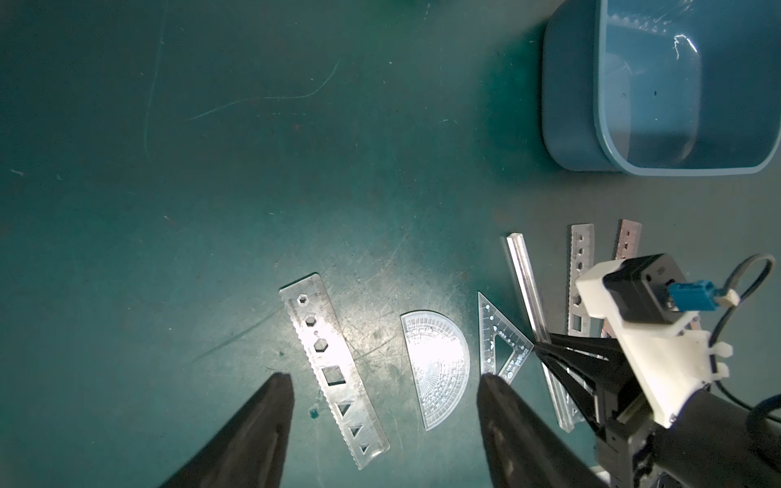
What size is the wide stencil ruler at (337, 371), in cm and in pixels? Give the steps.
Real span ≈ 16.0 cm
Opposite edges: (298, 281), (374, 457)
Apparent span = sqrt((374 - 298)^2 + (457 - 281)^2) = 192 px
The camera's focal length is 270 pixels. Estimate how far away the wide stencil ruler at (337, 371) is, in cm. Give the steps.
Distance from the camera = focal length * real span / apparent span = 270 * 16.0 / 192 = 22.5 cm
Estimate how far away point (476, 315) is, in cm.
25.5
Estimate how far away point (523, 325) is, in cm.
27.2
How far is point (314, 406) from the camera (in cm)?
21.7
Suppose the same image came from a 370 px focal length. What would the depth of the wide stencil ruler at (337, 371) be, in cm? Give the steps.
Distance from the camera = focal length * real span / apparent span = 370 * 16.0 / 192 = 30.8 cm
